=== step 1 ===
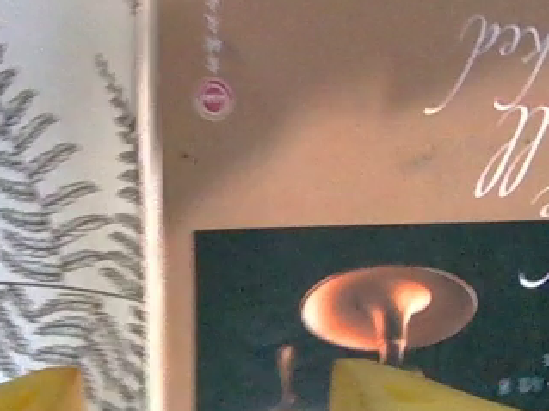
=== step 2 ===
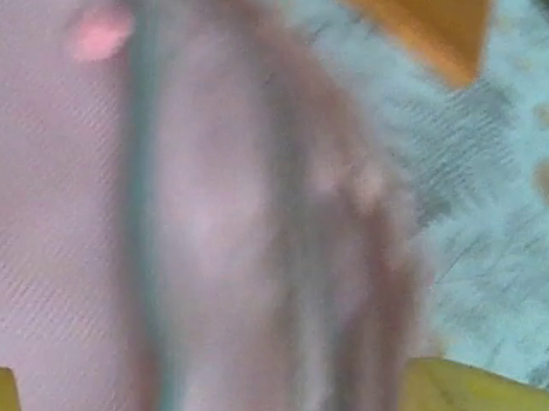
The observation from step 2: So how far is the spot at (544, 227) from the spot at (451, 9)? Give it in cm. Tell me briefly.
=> About 15.3 cm.
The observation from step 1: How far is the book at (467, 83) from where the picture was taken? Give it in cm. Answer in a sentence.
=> The depth is 14.3 cm.
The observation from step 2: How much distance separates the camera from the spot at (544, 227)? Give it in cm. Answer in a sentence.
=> It's roughly 44.7 cm from the lens.
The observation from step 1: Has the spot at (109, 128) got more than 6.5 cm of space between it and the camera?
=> yes
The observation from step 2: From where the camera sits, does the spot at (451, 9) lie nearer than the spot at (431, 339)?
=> no
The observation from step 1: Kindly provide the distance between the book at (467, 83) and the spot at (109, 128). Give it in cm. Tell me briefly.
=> About 7.7 cm apart.
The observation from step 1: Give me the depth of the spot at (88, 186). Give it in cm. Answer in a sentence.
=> The depth is 13.9 cm.
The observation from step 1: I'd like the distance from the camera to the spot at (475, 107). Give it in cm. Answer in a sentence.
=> It's about 14.4 cm away.
